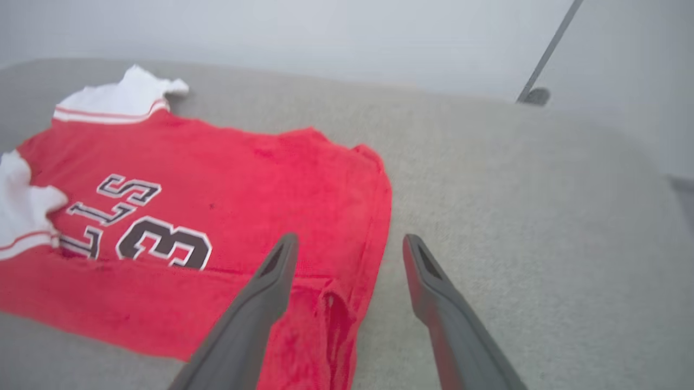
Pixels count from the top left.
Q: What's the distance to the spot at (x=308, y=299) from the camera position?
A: 19.4 centimetres
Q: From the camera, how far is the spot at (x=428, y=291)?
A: 8.3 centimetres
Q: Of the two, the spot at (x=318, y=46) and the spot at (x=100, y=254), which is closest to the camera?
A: The spot at (x=100, y=254)
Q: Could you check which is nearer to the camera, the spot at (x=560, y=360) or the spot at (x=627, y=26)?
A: The spot at (x=560, y=360)
